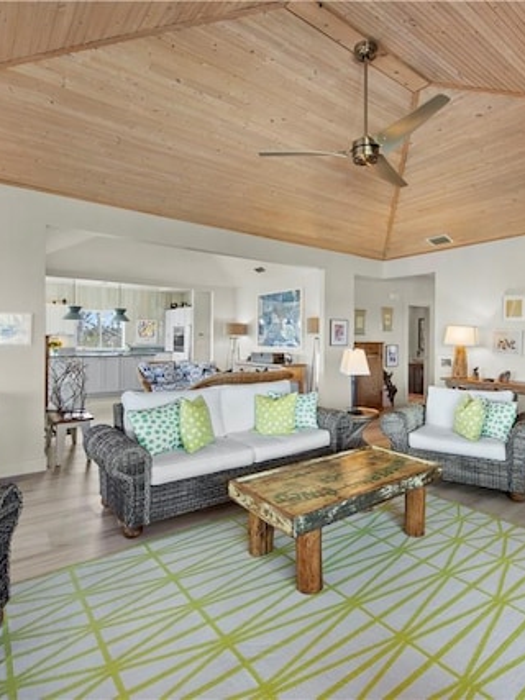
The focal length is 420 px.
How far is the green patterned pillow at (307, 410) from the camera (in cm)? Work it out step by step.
Edge pixels: (305, 392), (306, 428)
Physical size ≈ 34.5 cm
Apparent size = sqrt((306 - 305)^2 + (428 - 392)^2) = 36 px
Depth = focal length * physical size / apparent size = 420 * 34.5 / 36 = 402.5 cm
